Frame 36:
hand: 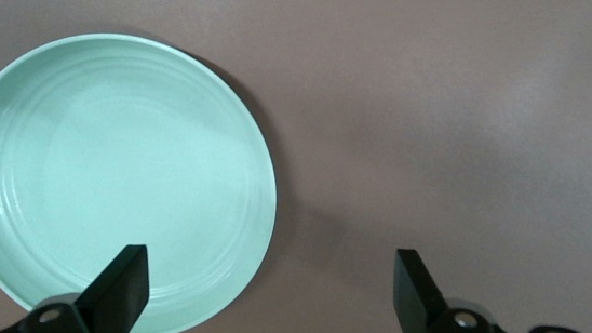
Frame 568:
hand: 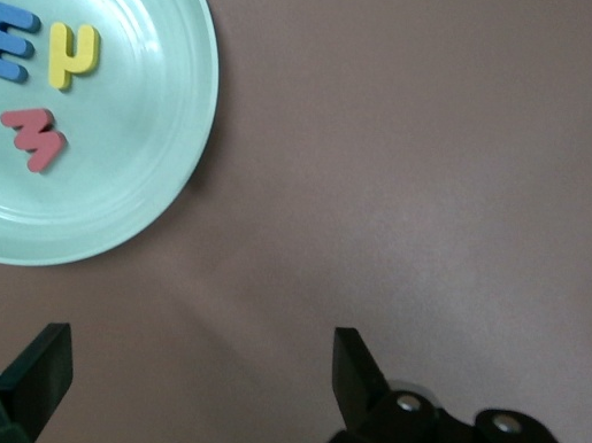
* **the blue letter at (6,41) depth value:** 23 centimetres
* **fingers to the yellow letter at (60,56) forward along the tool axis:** 8 centimetres
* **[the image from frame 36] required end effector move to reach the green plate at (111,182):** 12 centimetres left, then 0 centimetres up, then 12 centimetres forward
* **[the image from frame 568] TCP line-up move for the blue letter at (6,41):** 11 centimetres left, then 13 centimetres up
